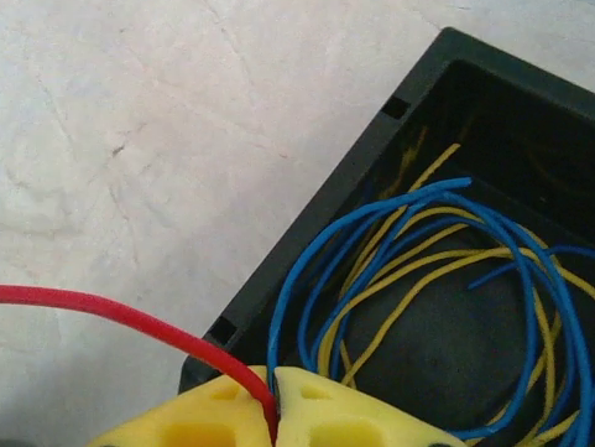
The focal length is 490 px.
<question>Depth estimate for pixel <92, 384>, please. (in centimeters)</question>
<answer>23.4 cm.</answer>
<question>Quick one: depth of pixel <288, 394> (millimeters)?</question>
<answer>79 mm.</answer>
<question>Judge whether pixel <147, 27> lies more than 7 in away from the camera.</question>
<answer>Yes.</answer>
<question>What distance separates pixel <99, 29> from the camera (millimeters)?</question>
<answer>297 mm.</answer>
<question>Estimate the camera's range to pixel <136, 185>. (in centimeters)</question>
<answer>26.0 cm.</answer>
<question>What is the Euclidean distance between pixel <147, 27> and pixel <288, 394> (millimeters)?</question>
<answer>272 mm.</answer>
